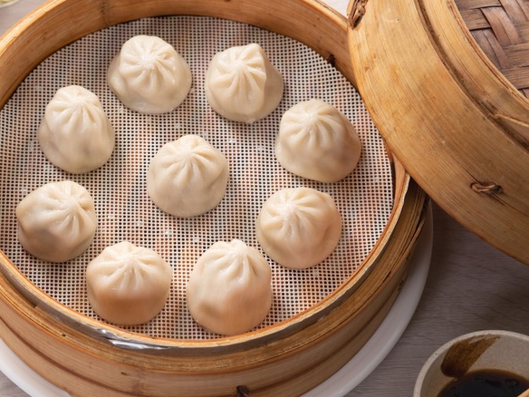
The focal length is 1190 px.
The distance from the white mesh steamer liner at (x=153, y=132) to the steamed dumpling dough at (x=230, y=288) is 12.2 centimetres.
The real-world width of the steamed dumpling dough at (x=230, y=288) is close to 4.4 centimetres.
